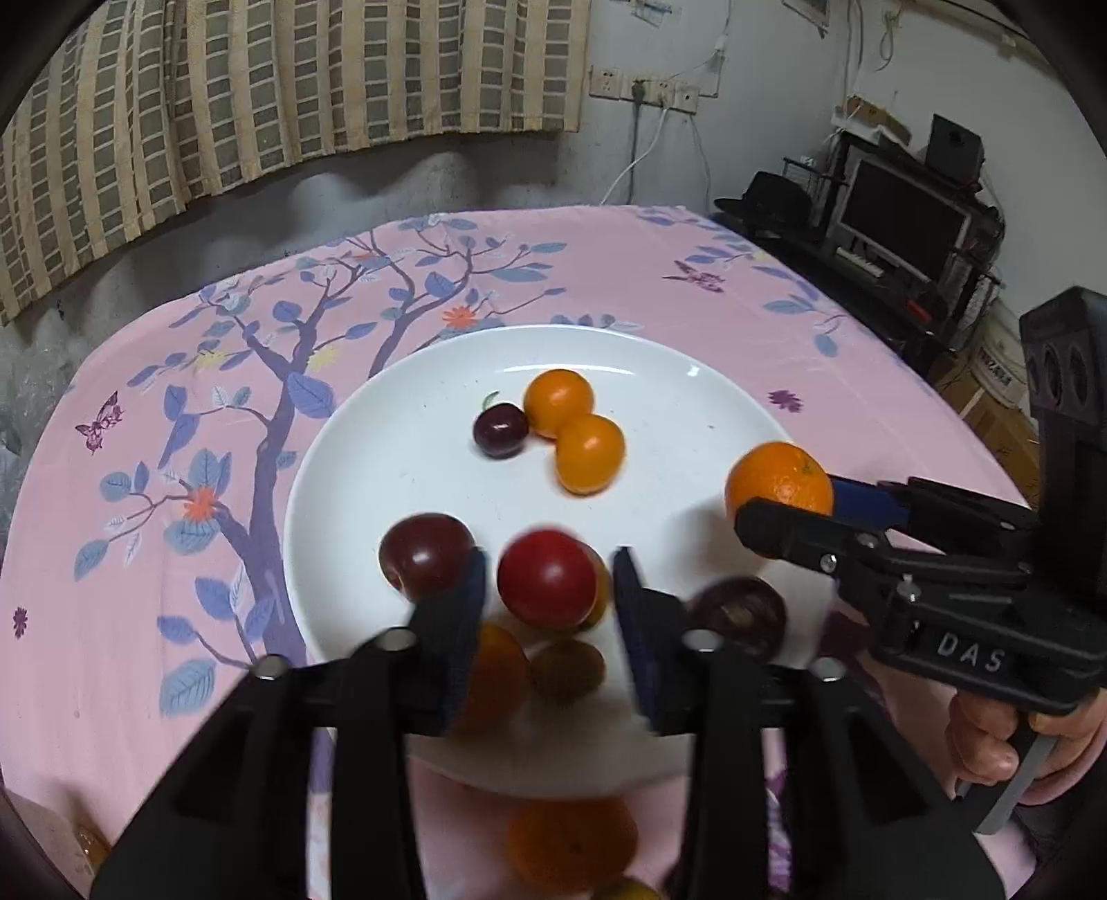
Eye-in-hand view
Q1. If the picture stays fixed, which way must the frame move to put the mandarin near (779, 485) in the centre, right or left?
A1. right

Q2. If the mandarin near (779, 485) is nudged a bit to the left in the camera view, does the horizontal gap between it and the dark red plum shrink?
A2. yes

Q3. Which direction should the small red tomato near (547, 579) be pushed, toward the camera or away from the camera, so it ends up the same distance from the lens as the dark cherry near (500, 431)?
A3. away from the camera

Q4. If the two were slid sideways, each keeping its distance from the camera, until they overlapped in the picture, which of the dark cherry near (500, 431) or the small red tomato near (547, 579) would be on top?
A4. the small red tomato

